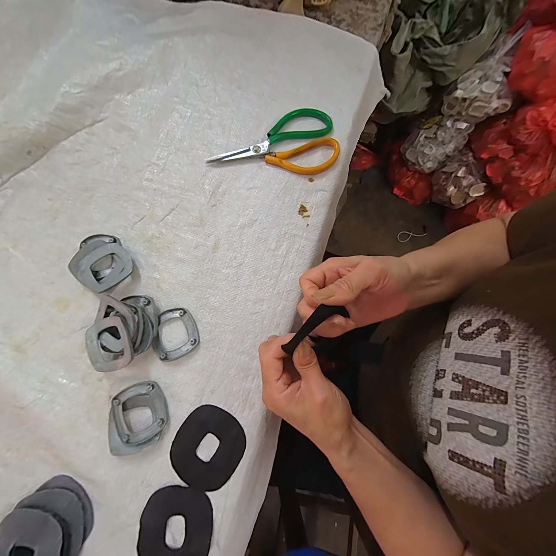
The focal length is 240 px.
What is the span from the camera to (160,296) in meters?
0.324

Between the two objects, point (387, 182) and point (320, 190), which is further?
point (387, 182)

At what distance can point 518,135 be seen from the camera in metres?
0.809

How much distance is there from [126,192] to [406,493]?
494 mm

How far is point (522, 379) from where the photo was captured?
180mm

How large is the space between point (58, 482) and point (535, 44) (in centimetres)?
147.9

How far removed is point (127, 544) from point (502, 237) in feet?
1.751

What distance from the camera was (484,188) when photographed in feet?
3.105

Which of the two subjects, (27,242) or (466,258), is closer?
(466,258)

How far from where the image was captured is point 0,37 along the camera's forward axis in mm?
391

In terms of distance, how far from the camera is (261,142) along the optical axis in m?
0.374

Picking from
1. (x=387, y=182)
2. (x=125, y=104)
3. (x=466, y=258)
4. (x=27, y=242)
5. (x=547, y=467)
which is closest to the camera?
(x=547, y=467)

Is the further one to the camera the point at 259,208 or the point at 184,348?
the point at 259,208

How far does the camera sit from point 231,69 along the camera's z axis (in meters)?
0.411

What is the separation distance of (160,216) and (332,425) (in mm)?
338

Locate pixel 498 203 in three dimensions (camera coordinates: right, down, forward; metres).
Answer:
(0.871, -0.294, 0.960)

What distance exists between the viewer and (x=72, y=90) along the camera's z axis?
14.63 inches

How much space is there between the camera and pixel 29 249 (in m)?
0.344

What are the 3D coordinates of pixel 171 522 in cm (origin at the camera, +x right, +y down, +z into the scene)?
(-11.5, 26.4, 26.3)

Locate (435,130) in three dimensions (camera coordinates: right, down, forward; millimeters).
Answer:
(606, -567, 939)

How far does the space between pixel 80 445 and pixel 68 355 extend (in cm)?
10.6

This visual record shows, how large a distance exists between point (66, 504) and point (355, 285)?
15.38 inches

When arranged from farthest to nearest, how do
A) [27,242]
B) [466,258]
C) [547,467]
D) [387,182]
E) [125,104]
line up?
[387,182], [125,104], [27,242], [466,258], [547,467]
